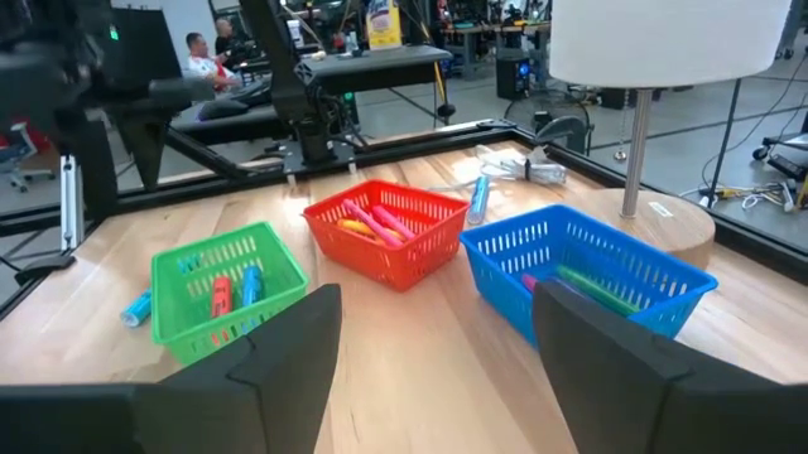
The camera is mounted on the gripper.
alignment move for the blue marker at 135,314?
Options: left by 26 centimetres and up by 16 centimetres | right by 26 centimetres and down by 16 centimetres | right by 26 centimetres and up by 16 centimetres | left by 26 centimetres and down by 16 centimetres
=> left by 26 centimetres and down by 16 centimetres
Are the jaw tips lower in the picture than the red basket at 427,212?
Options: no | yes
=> yes
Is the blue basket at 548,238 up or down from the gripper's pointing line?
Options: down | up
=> down
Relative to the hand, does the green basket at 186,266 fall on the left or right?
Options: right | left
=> left
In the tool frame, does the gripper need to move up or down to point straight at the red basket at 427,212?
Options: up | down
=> down
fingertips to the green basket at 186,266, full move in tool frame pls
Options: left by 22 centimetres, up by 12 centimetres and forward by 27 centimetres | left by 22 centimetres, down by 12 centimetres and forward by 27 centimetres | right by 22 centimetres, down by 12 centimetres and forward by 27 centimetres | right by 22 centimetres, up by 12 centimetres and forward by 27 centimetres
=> left by 22 centimetres, down by 12 centimetres and forward by 27 centimetres
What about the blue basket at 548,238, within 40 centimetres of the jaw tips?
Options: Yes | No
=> Yes
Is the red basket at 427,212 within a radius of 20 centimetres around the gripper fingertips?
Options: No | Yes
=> No
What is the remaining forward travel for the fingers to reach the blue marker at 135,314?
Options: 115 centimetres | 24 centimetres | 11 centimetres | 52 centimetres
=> 24 centimetres
